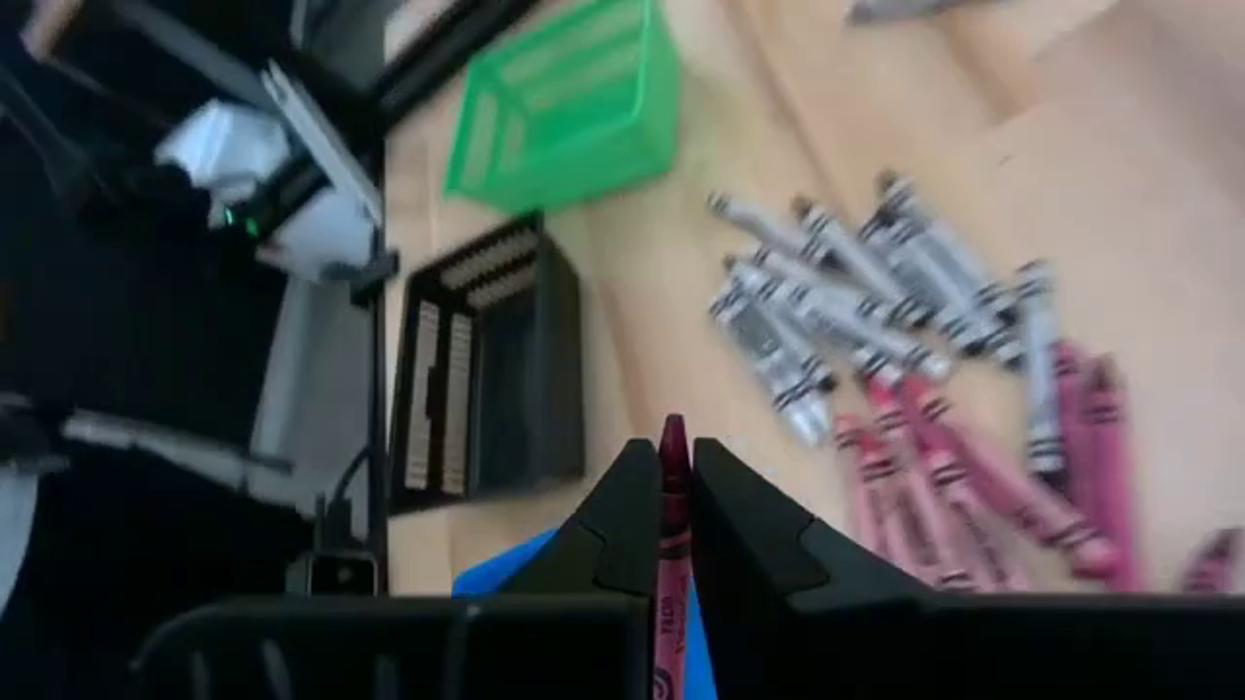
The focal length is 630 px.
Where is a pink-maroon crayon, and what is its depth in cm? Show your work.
Location: (1018, 496)
Edges: (985, 503), (1017, 464)
Apparent size = √((1017 - 985)² + (503 - 464)²) = 50 px
Real size ≈ 1.7 cm
Distance = focal length · real size / apparent size = 630 · 1.7 / 50 = 21.4 cm
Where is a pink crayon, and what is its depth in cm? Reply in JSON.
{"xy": [923, 512], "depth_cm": 22.7}
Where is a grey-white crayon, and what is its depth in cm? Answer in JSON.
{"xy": [823, 226], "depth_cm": 29.5}
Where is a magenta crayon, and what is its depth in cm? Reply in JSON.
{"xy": [1103, 389], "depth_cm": 21.5}
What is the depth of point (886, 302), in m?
0.27
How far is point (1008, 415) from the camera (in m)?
0.23
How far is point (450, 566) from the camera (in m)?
0.37
